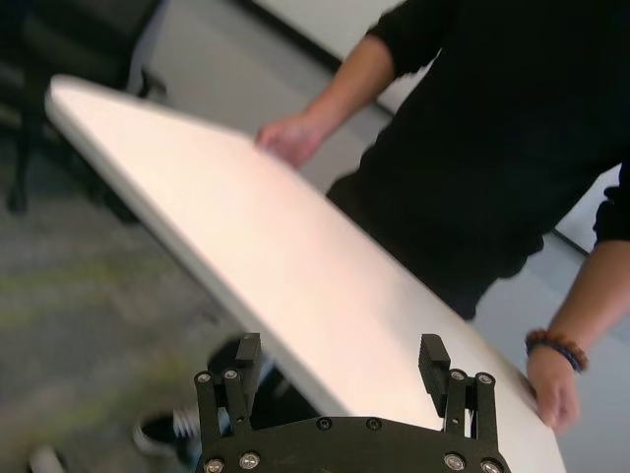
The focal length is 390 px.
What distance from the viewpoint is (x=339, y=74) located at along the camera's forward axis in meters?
0.728

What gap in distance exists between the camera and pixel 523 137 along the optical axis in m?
0.554

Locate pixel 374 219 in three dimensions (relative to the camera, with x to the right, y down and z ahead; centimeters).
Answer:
(11.2, -3.7, 73.2)

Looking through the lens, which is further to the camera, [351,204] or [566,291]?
[566,291]

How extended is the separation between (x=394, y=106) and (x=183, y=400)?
1.110m

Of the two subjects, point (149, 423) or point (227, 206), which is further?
point (149, 423)

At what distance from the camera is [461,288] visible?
69.6cm

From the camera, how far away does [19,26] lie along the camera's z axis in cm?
138.4

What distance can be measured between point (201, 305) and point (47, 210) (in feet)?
2.247

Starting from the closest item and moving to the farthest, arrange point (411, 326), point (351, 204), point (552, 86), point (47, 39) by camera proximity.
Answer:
point (411, 326)
point (552, 86)
point (351, 204)
point (47, 39)

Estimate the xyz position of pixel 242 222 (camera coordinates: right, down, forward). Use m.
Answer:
(-0.071, -0.016, 0.382)

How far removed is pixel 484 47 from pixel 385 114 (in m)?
0.708

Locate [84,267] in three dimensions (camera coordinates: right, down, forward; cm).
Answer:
(-80.3, 10.0, 134.1)

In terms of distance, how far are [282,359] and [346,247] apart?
11.13 inches

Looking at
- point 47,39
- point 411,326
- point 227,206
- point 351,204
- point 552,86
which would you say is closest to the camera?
point 227,206

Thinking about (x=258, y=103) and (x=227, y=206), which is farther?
(x=258, y=103)

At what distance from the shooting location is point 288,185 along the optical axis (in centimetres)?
60.4

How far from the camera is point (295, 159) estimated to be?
703mm

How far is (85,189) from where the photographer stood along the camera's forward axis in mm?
1720

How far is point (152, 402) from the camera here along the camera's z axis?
1.081 meters

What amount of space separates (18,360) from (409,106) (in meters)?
1.089

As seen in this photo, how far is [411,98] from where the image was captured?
27.18 inches

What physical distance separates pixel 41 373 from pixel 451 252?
101.9 cm
